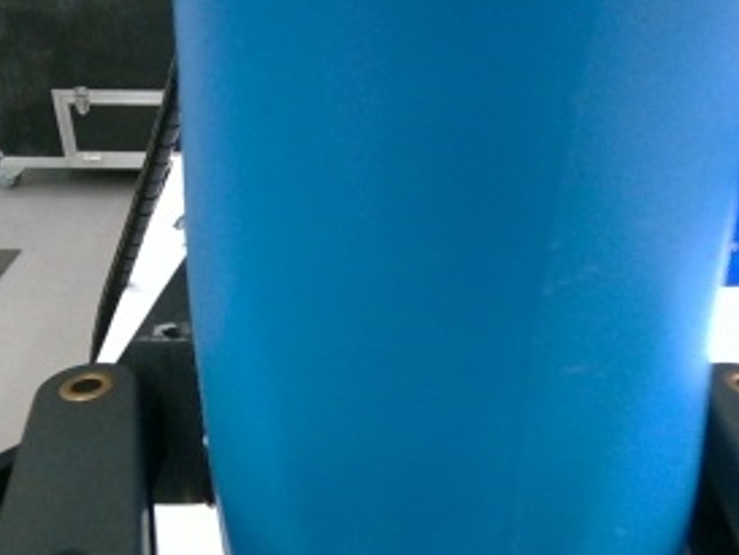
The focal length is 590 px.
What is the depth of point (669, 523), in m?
0.061
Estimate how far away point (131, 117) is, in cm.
183.8
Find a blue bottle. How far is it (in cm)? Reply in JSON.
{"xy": [469, 90], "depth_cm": 4.1}
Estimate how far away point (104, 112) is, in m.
1.829
